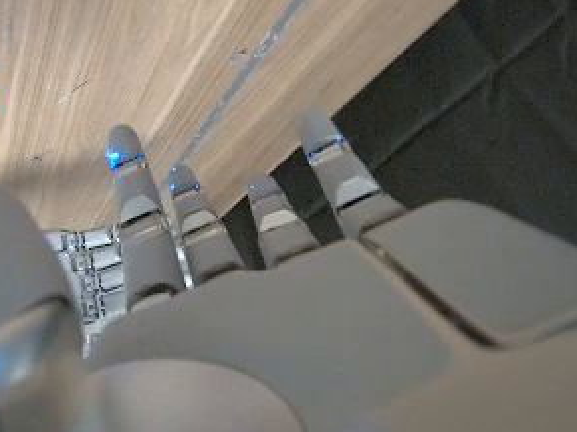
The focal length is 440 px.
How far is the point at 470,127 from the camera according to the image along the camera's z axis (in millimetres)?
662

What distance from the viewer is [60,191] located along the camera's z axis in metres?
0.518

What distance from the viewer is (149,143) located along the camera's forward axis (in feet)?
1.732

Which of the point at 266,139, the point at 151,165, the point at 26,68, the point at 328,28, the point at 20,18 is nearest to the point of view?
the point at 20,18

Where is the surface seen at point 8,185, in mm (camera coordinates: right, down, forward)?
(-320, -30, 447)

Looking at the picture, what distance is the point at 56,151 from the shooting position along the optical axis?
43.8cm

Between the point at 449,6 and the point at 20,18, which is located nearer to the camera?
the point at 20,18

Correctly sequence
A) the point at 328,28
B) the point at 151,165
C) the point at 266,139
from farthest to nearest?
the point at 266,139, the point at 151,165, the point at 328,28

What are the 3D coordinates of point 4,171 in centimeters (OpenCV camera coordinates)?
(-30.5, -4.2, 41.7)

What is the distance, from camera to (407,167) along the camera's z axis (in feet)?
2.405

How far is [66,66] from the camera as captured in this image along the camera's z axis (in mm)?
335

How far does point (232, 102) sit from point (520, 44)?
34.1 centimetres

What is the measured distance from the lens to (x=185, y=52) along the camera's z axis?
1.330 ft

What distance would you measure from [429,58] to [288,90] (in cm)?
21.6

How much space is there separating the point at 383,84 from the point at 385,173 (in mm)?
127

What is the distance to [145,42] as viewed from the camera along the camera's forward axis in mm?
363

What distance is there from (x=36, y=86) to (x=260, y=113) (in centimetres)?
32.4

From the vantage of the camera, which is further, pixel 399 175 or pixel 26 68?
pixel 399 175

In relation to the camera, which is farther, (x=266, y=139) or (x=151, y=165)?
(x=266, y=139)

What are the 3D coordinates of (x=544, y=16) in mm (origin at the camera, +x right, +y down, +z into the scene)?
(274, -211, 586)

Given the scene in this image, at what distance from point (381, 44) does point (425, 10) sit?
5.5cm

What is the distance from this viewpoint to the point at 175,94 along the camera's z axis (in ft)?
1.500

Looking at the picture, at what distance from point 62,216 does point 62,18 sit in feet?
1.208
